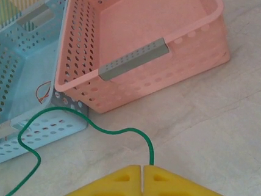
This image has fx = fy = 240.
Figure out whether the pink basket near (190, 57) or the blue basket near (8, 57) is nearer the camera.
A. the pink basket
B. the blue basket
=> A
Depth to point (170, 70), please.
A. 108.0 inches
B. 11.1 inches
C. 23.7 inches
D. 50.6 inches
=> B
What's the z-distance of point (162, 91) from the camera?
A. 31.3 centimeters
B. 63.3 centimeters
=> A
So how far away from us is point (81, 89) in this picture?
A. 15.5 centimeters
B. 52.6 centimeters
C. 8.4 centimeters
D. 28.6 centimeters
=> D
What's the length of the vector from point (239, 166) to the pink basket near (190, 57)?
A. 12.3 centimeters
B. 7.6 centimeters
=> A
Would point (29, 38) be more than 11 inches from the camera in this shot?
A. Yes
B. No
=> A
